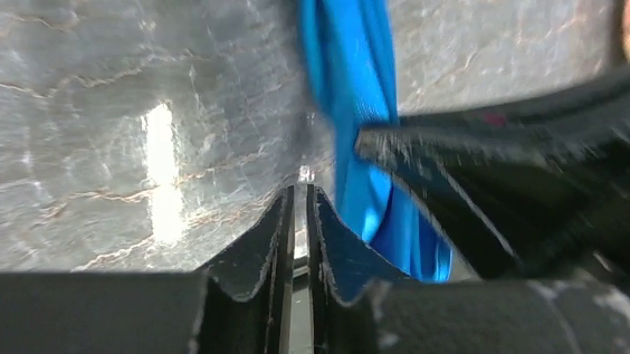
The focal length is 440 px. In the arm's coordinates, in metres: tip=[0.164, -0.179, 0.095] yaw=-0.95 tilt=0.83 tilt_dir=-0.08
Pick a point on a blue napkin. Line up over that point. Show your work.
Blue napkin: pixel (346, 38)
Where the gripper would land: (199, 141)
Error right in the picture ~ 0.058 m
Error up in the picture ~ 0.050 m
Picture right, in the arm's axes = (cos(yaw), sin(yaw)) = (cos(-0.95), sin(-0.95)) = (0.582, -0.813)
Picture up, in the arm's axes = (-sin(yaw), cos(yaw)) = (0.813, 0.582)
Move = error right * picture right + error up * picture up = 0.058 * (0.582, -0.813) + 0.050 * (0.813, 0.582) = (0.074, -0.018) m
Goal = tip + move = (0.164, -0.179) + (0.074, -0.018) = (0.238, -0.197) m
Distance to move = sqrt(0.074**2 + (-0.018)**2) = 0.076 m
Already lined up (within 0.02 m)? 0.076 >= 0.02, so no
